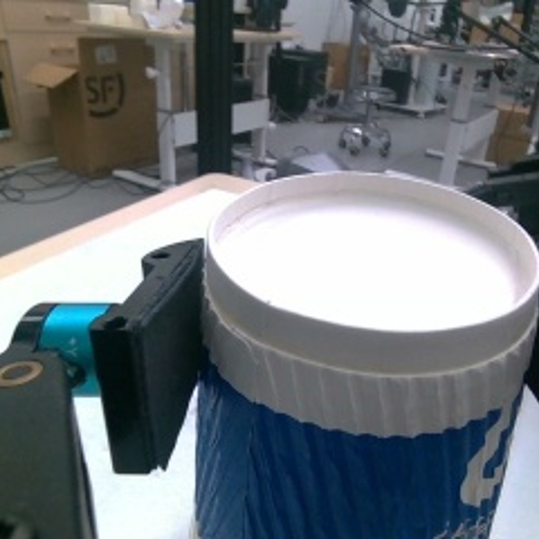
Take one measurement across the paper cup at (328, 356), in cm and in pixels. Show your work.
Actual size ≈ 5.3 cm
Edges: (209, 351), (525, 365)
Apparent size = sqrt((525 - 209)^2 + (365 - 351)^2) = 316 px
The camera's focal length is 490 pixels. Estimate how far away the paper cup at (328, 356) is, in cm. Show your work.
Depth = focal length * actual size / apparent size = 490 * 5.3 / 316 = 8.2 cm
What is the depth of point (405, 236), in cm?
10.0
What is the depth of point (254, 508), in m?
0.083
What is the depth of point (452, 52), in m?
1.514
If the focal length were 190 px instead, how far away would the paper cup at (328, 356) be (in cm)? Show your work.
Depth = focal length * actual size / apparent size = 190 * 5.3 / 316 = 3.2 cm
